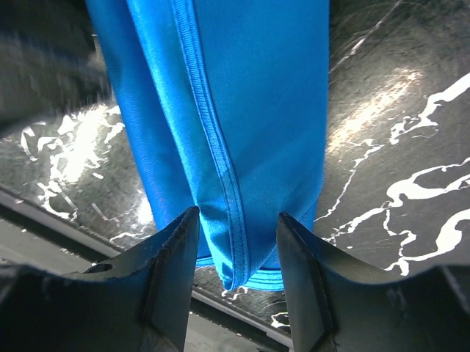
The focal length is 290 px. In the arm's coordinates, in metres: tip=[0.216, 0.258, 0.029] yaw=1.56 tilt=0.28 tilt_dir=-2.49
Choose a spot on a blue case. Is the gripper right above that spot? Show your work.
Blue case: pixel (219, 81)
Going straight down, the gripper lands at: (234, 216)
Error right in the picture ≈ -0.006 m
Error up in the picture ≈ 0.069 m
Picture right, in the arm's axes = (cos(yaw), sin(yaw)) = (cos(1.56), sin(1.56)) = (0.011, 1.000)
Picture up, in the arm's axes = (-sin(yaw), cos(yaw)) = (-1.000, 0.011)
Move = error right × picture right + error up × picture up = -0.006 × (0.011, 1.000) + 0.069 × (-1.000, 0.011) = (-0.069, -0.005) m
Target = tip + move = (0.216, 0.258) + (-0.069, -0.005) = (0.147, 0.253) m
Length of the move = √((-0.069)² + (-0.005)²) = 0.069 m
Lined up (within 0.02 m)? 0.069 ≥ 0.02, so no
